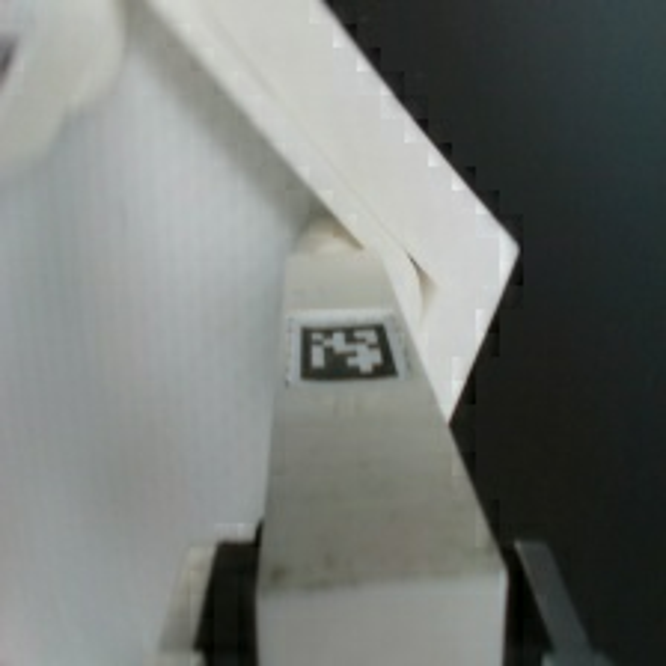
Operator: Camera distance of pixel column 498, row 539? Roughly is fine.
Robot: 8 inches
Operator: Distance between pixel column 55, row 399 and pixel column 486, row 135 please
Roughly is fine.
Robot: 7 inches
Operator: Find the real distance, not the image one, between pixel column 477, row 147 and pixel column 498, row 539. Roughly is fine.
Robot: 4 inches
